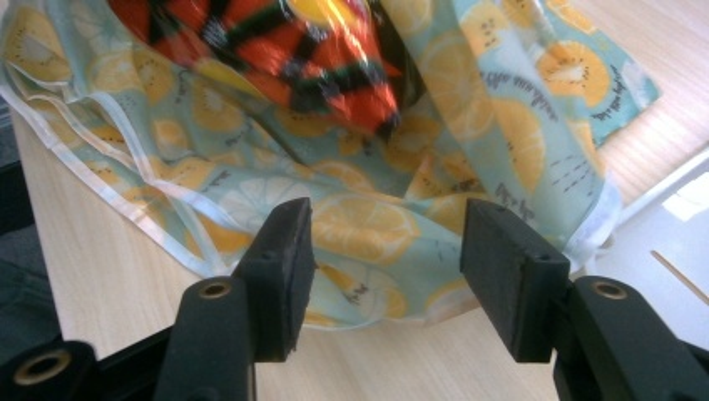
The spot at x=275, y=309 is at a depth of 7.1 cm.
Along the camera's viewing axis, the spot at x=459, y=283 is 13.2 cm out.
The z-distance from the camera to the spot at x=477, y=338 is 17.8 cm.
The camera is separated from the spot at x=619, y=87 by 23.7 cm.
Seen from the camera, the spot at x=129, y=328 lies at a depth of 17.5 cm.
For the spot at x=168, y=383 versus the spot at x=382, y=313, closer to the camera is the spot at x=168, y=383.
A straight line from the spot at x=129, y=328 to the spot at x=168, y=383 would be 15.7 cm long.
